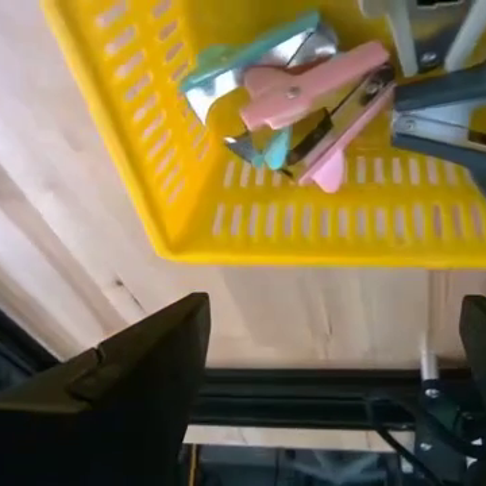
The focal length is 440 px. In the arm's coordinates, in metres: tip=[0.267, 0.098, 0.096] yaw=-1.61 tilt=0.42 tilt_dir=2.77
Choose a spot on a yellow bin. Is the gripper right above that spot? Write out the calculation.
Yellow bin: pixel (267, 222)
Spot straight below the gripper: (357, 134)
Offset right in the picture ≈ -0.031 m
Offset up in the picture ≈ -0.020 m
Picture right, in the arm's axes = (cos(yaw), sin(yaw)) = (cos(-1.61), sin(-1.61)) = (-0.039, -0.999)
Picture up, in the arm's axes = (-sin(yaw), cos(yaw)) = (0.999, -0.039)
Move = offset right × picture right + offset up × picture up = -0.031 × (-0.039, -0.999) + (-0.020) × (0.999, -0.039) = (-0.019, 0.032) m
New position = tip + move = (0.267, 0.098) + (-0.019, 0.032) = (0.248, 0.130) m
Length of the move = √((-0.019)² + 0.032²) = 0.037 m
Lined up (within 0.02 m)? 0.037 ≥ 0.02, so no
